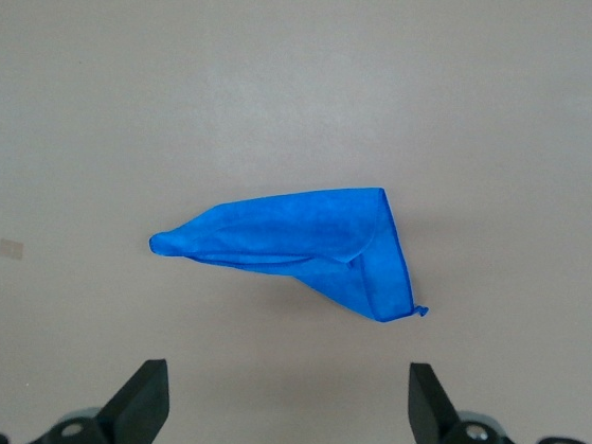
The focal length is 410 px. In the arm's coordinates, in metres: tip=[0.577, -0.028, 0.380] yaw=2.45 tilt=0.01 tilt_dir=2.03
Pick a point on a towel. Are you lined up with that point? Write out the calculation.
Towel: pixel (306, 252)
Where the gripper would land: (304, 233)
Offset right in the image ~ 0.002 m
Offset up in the image ~ -0.026 m
Image right, in the arm's axes = (cos(yaw), sin(yaw)) = (cos(2.45), sin(2.45)) = (-0.770, 0.638)
Image up, in the arm's axes = (-sin(yaw), cos(yaw)) = (-0.638, -0.770)
Move = offset right * image right + offset up * image up = 0.002 * (-0.770, 0.638) + (-0.026) * (-0.638, -0.770) = (0.015, 0.021) m
Target = tip + move = (0.577, -0.028) + (0.015, 0.021) = (0.592, -0.007) m
Length of the move = sqrt(0.015**2 + 0.021**2) = 0.026 m
Lined up (within 0.02 m)? 0.026 >= 0.02, so no
